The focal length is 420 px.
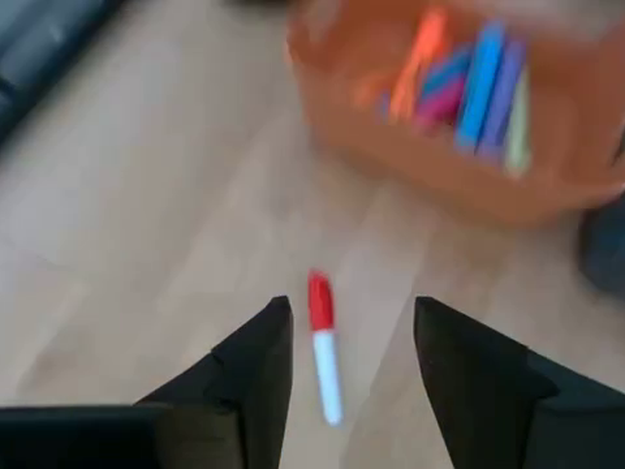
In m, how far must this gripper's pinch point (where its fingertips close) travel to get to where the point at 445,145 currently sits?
0.144

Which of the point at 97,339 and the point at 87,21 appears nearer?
the point at 97,339

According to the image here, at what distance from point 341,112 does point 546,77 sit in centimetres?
17.1

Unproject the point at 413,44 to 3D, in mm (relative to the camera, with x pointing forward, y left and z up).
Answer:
(333, -79, 149)

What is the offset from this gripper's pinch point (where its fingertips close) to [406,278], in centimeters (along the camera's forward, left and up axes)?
(16.9, -5.2, -0.9)

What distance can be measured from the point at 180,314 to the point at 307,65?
0.183 meters

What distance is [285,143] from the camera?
1.047ft

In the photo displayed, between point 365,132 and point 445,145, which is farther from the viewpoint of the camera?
point 365,132

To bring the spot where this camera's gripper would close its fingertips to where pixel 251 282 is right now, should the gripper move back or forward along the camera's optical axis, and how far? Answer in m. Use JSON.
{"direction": "forward", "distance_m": 0.169}

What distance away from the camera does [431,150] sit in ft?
0.764

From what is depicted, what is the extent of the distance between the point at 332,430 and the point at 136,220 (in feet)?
0.628

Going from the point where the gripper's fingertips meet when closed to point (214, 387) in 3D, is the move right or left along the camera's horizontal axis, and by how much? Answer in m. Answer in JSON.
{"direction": "left", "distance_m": 0.024}

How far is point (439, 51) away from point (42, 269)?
32.9cm

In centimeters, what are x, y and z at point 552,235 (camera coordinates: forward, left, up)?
(28.9, -16.5, -0.1)

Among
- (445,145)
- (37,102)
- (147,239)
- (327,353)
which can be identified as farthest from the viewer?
(37,102)

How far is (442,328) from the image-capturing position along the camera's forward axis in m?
0.086

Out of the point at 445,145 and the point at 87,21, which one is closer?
the point at 445,145

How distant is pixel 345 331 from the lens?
10.47 inches

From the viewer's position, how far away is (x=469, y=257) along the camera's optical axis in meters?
0.283

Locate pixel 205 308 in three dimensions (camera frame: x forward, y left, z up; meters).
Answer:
(0.272, 0.070, -0.048)

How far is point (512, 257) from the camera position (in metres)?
0.283

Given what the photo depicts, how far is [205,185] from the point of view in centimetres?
30.7

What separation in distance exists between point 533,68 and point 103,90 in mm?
333

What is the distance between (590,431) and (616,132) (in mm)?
268

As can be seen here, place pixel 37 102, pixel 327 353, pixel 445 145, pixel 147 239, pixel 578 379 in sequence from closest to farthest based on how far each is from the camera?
pixel 578 379 → pixel 445 145 → pixel 327 353 → pixel 147 239 → pixel 37 102

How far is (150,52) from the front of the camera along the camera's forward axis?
1.164ft

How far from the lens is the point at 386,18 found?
0.323 meters
